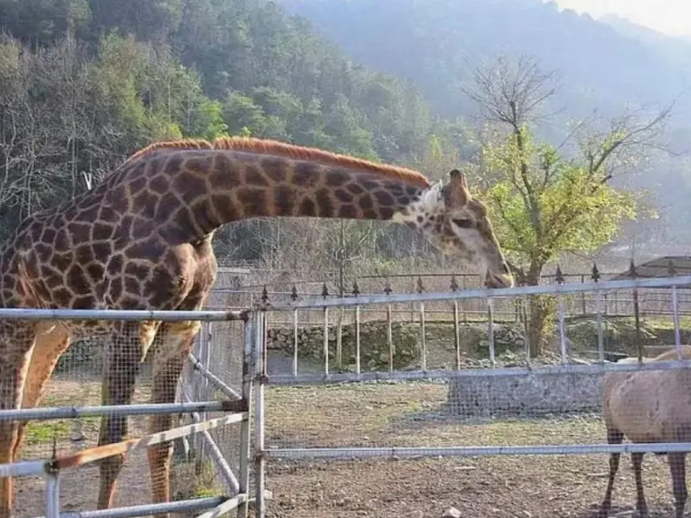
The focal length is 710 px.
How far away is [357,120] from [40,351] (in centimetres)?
4480

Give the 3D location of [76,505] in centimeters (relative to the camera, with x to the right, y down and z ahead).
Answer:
(-196, 179, 519)

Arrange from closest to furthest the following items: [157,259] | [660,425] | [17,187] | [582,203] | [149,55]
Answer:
[157,259], [660,425], [582,203], [17,187], [149,55]

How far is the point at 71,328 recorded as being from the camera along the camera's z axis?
184 inches

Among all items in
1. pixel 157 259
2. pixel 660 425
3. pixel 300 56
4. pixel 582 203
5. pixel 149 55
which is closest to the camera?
pixel 157 259

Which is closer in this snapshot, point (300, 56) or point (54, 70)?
point (54, 70)

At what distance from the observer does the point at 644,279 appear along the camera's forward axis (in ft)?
10.4

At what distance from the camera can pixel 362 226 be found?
90.9ft

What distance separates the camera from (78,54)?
107 feet

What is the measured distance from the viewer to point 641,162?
2031 cm

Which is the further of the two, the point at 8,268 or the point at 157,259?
the point at 8,268

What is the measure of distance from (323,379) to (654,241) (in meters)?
67.2

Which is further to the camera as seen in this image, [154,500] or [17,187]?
[17,187]

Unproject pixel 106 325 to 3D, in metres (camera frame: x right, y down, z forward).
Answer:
(-1.46, 0.41, 4.36)

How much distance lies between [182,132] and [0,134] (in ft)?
28.9

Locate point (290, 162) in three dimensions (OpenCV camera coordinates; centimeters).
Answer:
(-34, -60, 438)

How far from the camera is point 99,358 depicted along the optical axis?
6.13 m

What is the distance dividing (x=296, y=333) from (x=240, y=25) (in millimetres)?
49840

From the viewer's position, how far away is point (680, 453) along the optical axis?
453cm

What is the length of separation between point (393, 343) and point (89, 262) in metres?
11.8

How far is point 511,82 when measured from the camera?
18941 mm

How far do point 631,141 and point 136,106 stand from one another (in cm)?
2140

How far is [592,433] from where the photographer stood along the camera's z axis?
764 cm
